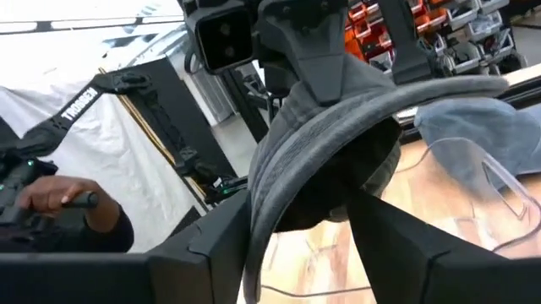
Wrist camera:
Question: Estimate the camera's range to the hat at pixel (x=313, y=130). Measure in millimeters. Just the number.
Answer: 89

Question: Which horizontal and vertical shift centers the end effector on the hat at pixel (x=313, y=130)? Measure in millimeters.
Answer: 3 to the right / 32 up

